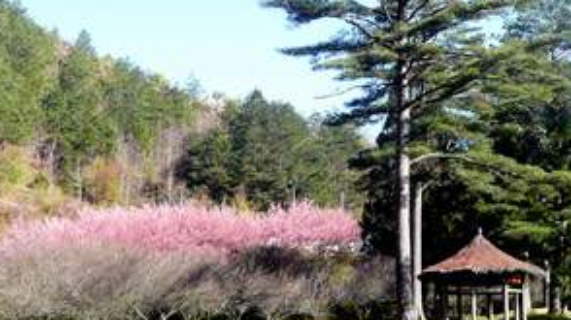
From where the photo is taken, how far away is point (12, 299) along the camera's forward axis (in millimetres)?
22993

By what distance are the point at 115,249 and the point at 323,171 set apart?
153ft

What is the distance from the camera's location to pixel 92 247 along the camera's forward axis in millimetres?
27617

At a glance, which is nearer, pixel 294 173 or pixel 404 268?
pixel 404 268

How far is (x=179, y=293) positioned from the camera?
2690 centimetres

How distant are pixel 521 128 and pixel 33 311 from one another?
2556 cm

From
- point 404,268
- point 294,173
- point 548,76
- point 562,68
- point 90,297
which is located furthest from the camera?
point 294,173

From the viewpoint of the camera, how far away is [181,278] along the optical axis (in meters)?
27.8

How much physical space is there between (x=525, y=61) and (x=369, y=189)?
14135mm

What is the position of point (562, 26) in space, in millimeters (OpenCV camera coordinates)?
(16393, -7936, 45411)

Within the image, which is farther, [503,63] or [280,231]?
[280,231]

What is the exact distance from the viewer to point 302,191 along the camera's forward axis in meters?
71.2

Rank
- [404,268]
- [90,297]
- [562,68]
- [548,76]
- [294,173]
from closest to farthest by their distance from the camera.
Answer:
[90,297] < [404,268] < [548,76] < [562,68] < [294,173]

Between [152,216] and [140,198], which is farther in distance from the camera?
[140,198]

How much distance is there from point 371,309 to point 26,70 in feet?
168

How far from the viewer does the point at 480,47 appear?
2716 centimetres

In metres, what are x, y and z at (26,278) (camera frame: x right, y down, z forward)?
(-7.90, 3.61, 23.86)

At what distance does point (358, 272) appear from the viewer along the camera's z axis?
35.5 meters

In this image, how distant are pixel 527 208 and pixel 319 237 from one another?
13494 mm

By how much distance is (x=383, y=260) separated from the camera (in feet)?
121

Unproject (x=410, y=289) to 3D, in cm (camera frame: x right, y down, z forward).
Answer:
(474, 491, 2913)

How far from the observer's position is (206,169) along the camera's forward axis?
71774 millimetres

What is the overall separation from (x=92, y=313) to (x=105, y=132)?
4792cm
